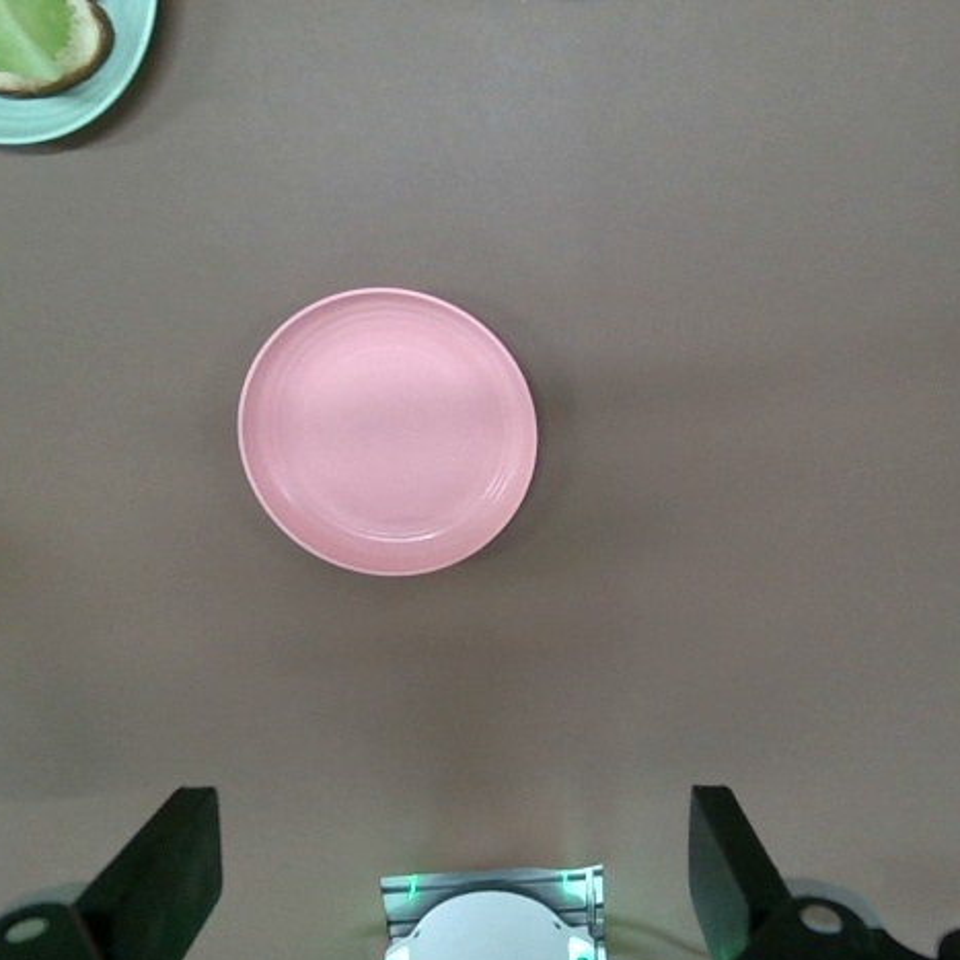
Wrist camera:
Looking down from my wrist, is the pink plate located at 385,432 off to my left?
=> Yes
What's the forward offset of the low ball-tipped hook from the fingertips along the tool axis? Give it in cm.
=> No low ball-tipped hook in this image
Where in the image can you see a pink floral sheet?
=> Not found
